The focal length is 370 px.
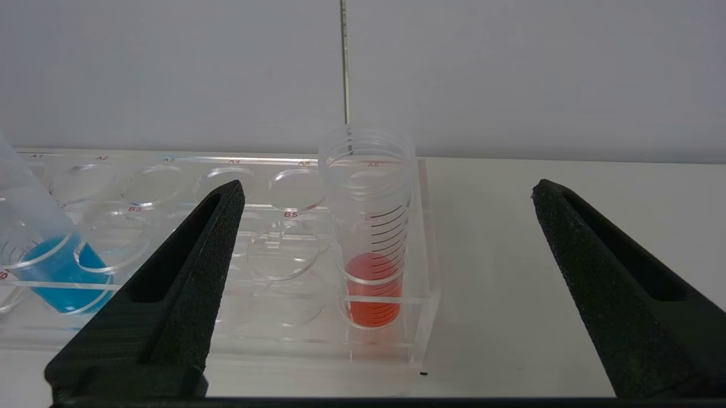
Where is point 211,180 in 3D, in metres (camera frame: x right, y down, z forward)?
(-0.122, -0.017, 0.302)

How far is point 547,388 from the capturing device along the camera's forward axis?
0.20 metres

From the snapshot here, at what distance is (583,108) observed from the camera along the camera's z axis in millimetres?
288

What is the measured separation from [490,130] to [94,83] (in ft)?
1.05

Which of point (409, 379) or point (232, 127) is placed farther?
point (232, 127)

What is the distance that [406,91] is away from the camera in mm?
281

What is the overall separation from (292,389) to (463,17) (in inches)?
10.04

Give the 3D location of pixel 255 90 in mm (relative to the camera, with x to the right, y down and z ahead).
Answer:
(-81, -86, 285)

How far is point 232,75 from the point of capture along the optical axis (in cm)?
27.7

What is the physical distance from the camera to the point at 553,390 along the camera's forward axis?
0.642 ft

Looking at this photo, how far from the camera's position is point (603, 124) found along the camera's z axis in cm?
29.7

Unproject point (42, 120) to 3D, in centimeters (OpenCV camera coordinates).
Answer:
(-27.3, -7.0, 31.2)

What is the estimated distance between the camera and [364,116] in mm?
297

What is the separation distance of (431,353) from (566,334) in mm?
83

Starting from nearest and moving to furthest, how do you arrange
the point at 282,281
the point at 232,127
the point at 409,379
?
1. the point at 409,379
2. the point at 282,281
3. the point at 232,127

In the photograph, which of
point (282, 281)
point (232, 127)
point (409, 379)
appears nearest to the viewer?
point (409, 379)

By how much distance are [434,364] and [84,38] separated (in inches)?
12.74

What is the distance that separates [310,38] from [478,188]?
174 millimetres

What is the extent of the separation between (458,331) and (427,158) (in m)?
0.15

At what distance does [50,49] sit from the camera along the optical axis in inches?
10.52

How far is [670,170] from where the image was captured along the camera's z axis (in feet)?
1.00

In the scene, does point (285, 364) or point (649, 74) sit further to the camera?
point (649, 74)

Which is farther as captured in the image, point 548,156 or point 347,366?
point 548,156
